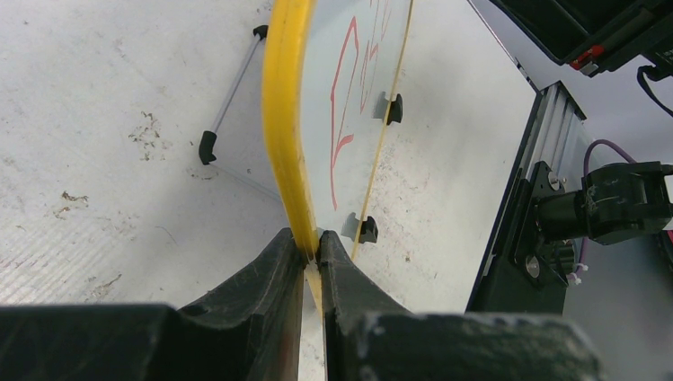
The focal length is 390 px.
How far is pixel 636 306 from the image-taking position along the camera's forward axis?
68.1 cm

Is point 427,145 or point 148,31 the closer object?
point 148,31

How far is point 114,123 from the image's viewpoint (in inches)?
10.47

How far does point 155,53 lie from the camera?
0.969 feet

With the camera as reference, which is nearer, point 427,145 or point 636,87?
point 427,145

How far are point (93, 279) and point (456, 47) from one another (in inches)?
20.47

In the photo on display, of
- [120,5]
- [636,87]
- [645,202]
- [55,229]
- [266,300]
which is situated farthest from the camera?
[636,87]

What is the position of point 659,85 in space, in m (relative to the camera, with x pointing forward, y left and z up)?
(0.632, -0.514, 0.167)

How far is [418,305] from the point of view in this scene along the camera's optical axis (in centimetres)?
39.2

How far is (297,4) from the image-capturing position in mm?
65

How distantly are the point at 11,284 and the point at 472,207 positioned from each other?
17.58 inches

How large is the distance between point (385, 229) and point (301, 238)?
28.5 cm

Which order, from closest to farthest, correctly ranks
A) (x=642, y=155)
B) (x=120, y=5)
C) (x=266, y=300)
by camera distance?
(x=266, y=300)
(x=120, y=5)
(x=642, y=155)

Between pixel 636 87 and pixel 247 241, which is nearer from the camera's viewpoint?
pixel 247 241

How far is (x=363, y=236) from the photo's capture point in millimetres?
360

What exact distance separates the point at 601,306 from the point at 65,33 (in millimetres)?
749

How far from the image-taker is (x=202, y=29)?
324 millimetres

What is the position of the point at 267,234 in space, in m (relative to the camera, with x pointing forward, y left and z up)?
(0.314, 0.056, -0.036)

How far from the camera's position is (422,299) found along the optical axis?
1.309ft

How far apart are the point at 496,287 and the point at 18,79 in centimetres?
48.5

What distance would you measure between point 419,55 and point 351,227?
0.269 meters

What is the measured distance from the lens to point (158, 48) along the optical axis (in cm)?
29.8

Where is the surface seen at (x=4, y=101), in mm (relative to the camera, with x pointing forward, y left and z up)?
(231, 206, 55)
